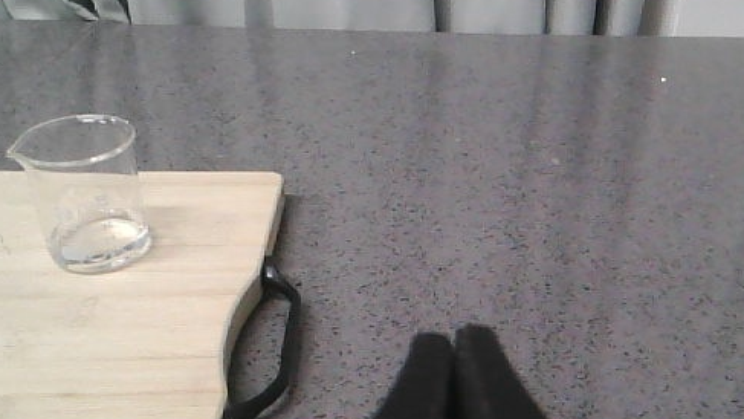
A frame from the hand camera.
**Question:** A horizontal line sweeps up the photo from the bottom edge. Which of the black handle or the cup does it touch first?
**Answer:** the black handle

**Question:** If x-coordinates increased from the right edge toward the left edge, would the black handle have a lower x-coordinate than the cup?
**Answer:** yes

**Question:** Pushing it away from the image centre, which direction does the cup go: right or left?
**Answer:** left

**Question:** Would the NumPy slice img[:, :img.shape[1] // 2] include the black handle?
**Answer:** yes

